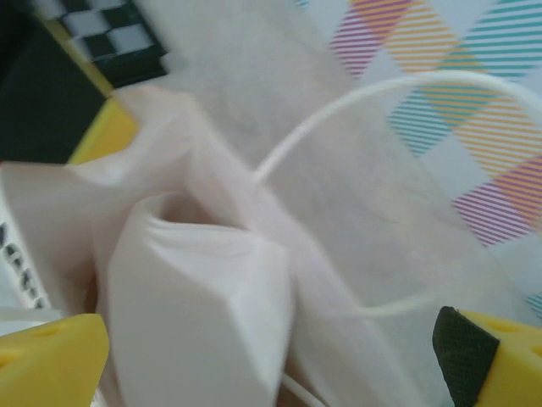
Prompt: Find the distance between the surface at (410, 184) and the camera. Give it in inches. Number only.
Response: 20.9

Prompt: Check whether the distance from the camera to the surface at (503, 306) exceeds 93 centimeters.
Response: no

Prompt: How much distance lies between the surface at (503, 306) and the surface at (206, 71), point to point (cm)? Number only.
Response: 56.7

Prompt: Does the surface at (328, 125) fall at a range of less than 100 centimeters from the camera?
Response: yes

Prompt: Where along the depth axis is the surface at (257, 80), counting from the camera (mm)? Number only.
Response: 530

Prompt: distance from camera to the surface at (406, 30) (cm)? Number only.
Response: 48.2

